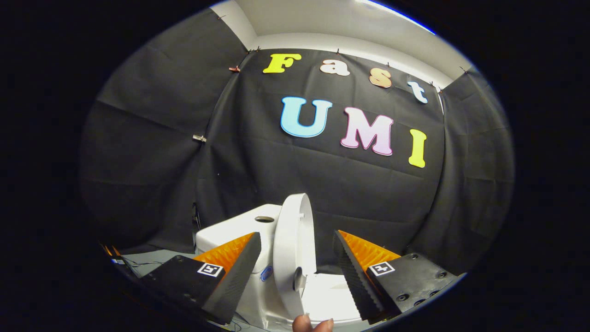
Q1. The spot at [409, 191] and the spot at [174, 175]: which of them is farther from the lens?
A: the spot at [174, 175] B: the spot at [409, 191]
A1. B

Q2. What's the camera depth reading for the spot at [282, 113]?
A: 84 centimetres B: 9 centimetres C: 20 centimetres D: 41 centimetres
A2. A

Q3. From where this photo was taken, how far away is the spot at [241, 157]?
A: 46 centimetres B: 84 centimetres
A3. B

Q4. the depth at the spot at [413, 113]?
A: 52 centimetres B: 83 centimetres C: 32 centimetres
A4. B

